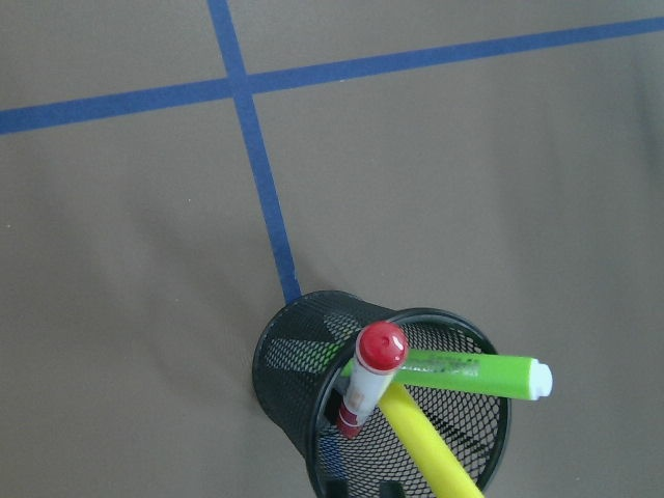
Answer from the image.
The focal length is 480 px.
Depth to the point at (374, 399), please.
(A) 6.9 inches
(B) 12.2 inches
A
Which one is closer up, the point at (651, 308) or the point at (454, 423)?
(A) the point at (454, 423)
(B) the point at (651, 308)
A
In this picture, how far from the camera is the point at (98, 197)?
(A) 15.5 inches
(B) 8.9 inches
B
